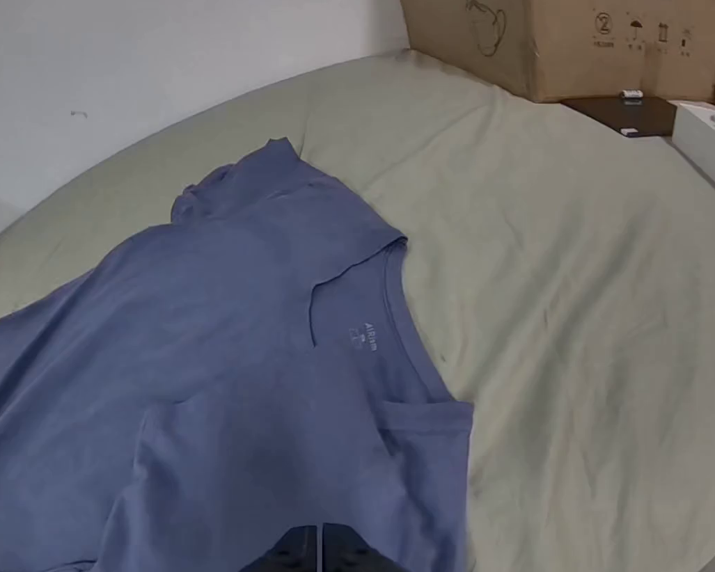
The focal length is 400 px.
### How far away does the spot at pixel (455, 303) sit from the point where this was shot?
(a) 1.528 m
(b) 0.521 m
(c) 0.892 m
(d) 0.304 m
d

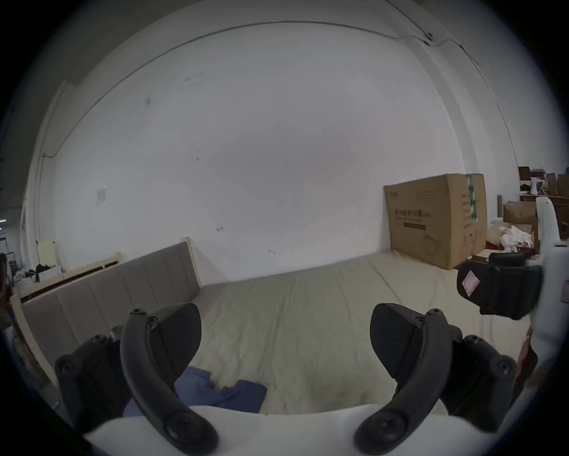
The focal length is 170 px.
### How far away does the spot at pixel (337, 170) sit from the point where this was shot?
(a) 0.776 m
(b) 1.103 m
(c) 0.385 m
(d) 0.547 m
b

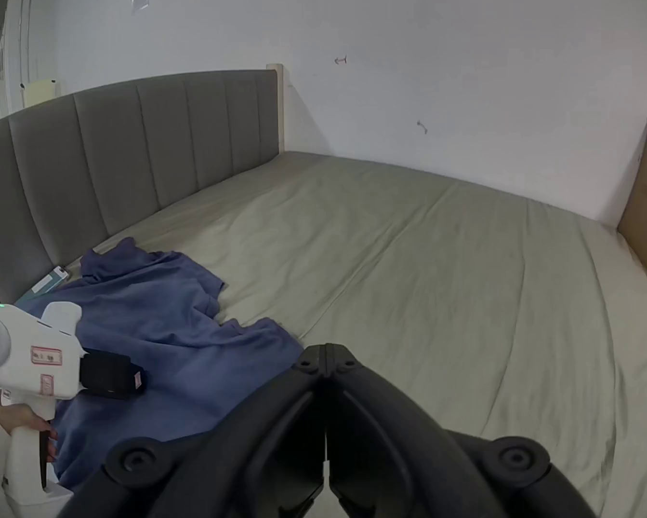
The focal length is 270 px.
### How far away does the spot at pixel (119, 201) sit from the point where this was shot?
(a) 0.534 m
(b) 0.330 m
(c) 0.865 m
a

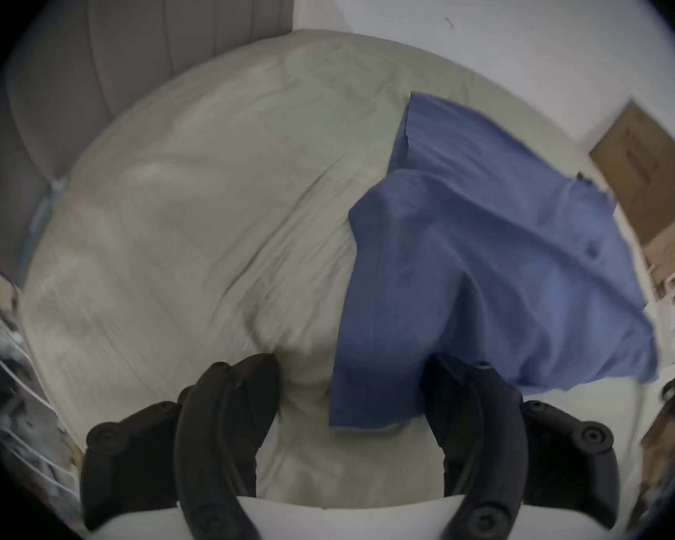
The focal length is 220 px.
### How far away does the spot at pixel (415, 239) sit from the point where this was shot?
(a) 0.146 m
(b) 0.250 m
a

